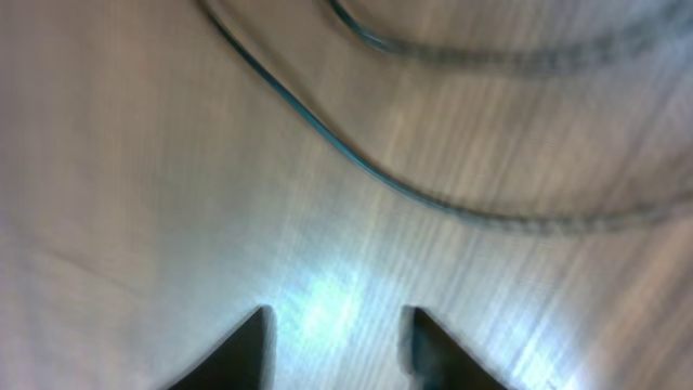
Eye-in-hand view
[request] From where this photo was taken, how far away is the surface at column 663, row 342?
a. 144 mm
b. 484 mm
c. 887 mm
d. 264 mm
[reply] a.
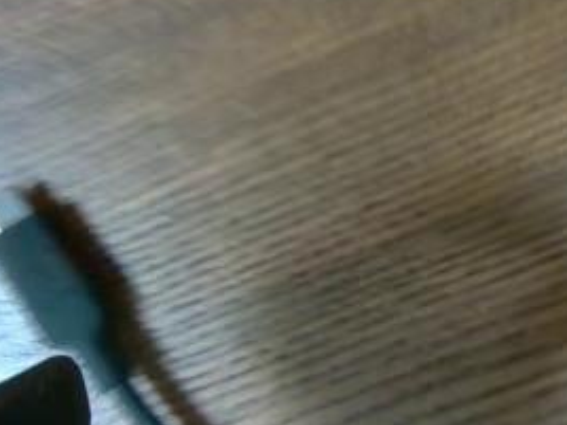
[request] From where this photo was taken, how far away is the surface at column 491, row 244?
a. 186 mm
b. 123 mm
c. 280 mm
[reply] b.
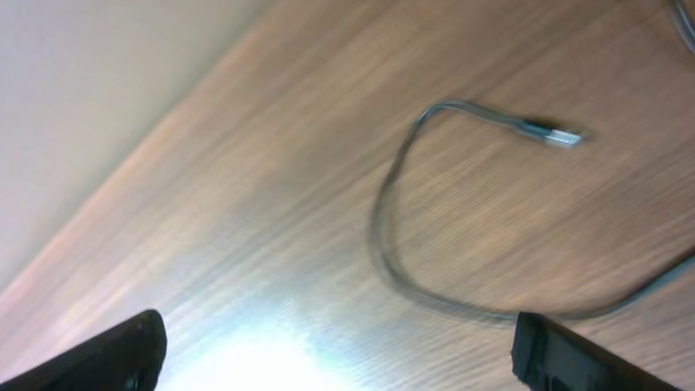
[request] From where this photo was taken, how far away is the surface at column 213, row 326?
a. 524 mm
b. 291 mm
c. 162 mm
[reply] b.
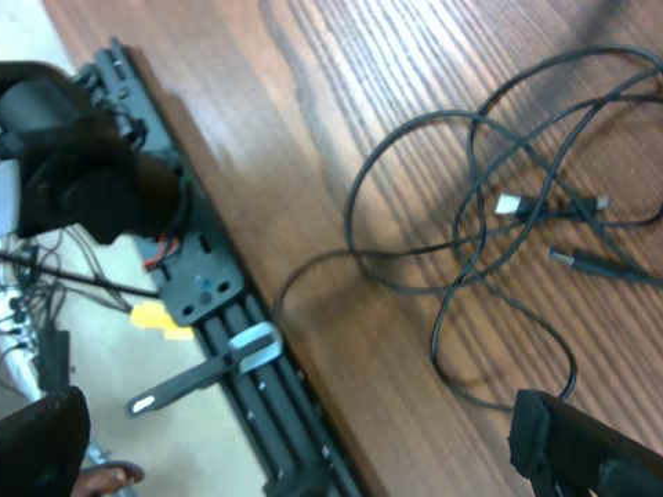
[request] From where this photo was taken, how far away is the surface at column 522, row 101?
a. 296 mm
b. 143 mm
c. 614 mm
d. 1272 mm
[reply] a.
